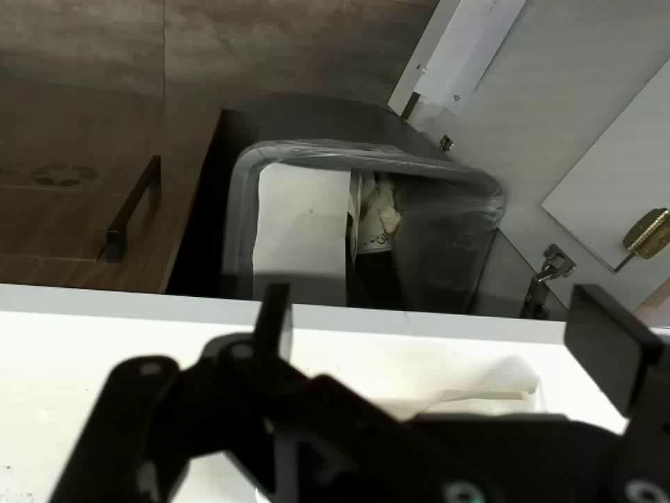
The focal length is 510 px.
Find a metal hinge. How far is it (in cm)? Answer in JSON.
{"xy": [652, 232], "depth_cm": 53.6}
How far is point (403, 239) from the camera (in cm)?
91.0
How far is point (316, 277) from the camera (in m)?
0.848
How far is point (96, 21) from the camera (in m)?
1.075
